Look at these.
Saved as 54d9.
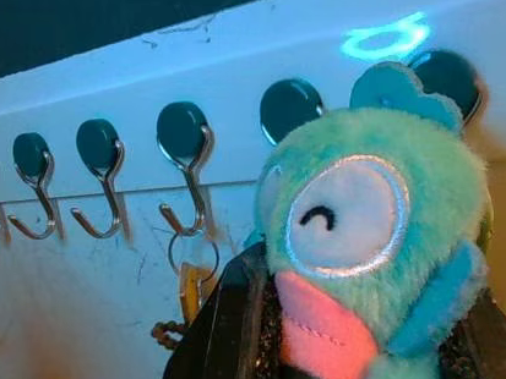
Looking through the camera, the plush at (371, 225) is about 7.4cm away.
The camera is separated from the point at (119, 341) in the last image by 21.0cm.
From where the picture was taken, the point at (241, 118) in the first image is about 15.4cm away.
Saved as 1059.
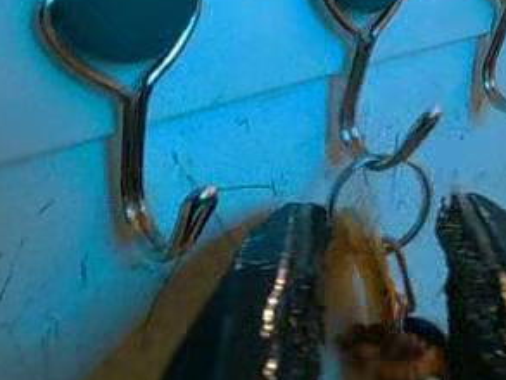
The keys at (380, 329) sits 12.6cm from the camera.
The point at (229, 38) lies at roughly 10.2cm from the camera.
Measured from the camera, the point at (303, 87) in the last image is 11.6cm away.
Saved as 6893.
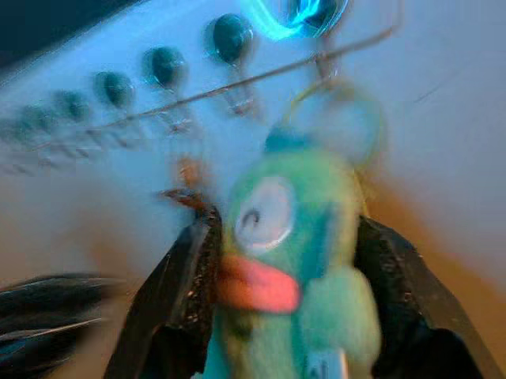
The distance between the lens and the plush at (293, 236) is 9.1cm.
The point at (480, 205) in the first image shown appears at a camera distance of 7.4cm.
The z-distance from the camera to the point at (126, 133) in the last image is 20.0cm.
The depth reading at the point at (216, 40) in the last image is 14.9cm.
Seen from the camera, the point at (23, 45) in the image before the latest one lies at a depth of 8.4cm.
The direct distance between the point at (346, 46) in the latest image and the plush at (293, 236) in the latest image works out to 7.8cm.
